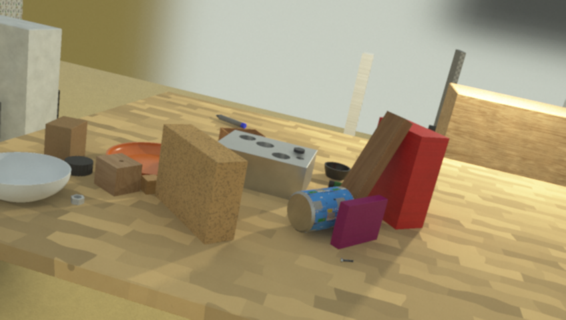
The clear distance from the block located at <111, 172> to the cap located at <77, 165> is 0.037m.
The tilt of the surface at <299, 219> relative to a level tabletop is 90 degrees.
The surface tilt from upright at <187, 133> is 90 degrees.
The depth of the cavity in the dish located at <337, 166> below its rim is 0.021m.
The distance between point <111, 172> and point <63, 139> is 0.154m.
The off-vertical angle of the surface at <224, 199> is 0 degrees.
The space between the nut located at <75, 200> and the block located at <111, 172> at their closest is 0.056m.
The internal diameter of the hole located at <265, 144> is 0.041m.
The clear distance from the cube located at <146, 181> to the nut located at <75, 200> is 0.114m.
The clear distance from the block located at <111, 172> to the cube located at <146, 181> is 0.005m.
